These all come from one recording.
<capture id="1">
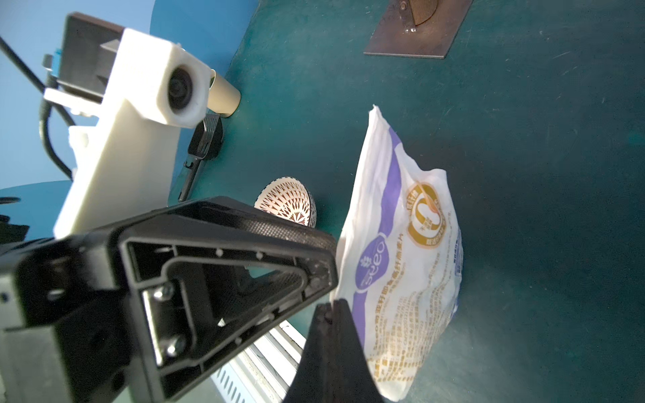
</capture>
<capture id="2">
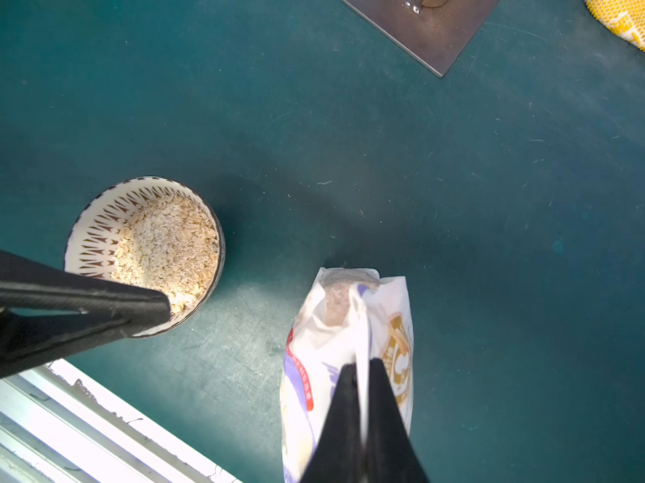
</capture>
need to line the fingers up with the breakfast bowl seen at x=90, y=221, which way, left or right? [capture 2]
Should be left.

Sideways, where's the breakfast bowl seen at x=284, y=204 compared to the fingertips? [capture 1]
Close to 62 millimetres to the left.

